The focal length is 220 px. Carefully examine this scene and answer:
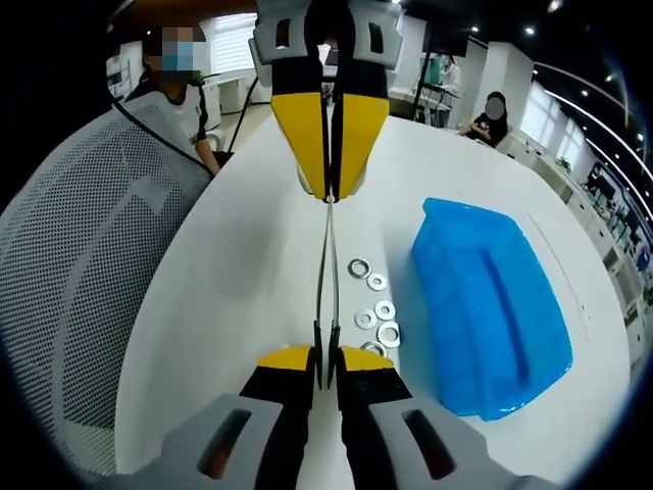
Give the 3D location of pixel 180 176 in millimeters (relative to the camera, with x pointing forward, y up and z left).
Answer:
(205, 89, 180)

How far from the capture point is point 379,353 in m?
0.129

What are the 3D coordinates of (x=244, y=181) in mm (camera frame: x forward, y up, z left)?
(248, 87, 107)

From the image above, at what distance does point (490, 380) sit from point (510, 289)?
9.7cm

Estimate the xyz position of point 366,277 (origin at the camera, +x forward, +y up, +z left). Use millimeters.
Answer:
(170, -22, -30)

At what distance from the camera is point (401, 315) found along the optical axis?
0.149 meters

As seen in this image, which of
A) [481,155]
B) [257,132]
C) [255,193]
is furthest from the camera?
[481,155]

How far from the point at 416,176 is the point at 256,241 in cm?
25.5

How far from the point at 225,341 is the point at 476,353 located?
0.152m

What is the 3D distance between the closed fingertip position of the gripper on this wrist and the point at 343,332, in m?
0.015

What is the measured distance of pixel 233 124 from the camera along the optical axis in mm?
2728

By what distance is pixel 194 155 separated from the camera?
22.2 centimetres

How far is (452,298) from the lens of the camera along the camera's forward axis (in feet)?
0.389

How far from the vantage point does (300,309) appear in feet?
0.482

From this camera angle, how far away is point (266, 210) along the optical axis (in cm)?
21.4

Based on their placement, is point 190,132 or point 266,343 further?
point 190,132

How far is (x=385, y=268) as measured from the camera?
0.178 metres

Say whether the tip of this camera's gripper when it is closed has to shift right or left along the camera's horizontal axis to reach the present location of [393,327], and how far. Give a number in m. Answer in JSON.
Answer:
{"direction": "right", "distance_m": 0.041}

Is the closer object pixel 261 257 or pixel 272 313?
pixel 272 313

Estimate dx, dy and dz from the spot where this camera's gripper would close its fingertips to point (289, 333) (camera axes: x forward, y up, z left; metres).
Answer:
(0.009, 0.006, 0.030)

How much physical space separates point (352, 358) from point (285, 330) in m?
0.061

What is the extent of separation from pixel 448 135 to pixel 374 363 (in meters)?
0.738

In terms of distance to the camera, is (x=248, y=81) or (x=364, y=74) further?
(x=248, y=81)

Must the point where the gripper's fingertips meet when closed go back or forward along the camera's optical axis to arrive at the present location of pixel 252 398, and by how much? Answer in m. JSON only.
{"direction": "back", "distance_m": 0.071}

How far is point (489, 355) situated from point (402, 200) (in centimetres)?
19.7

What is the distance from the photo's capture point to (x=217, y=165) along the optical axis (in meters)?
0.696

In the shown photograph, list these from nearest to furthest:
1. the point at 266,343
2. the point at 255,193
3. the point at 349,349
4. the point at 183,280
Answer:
1. the point at 349,349
2. the point at 266,343
3. the point at 183,280
4. the point at 255,193
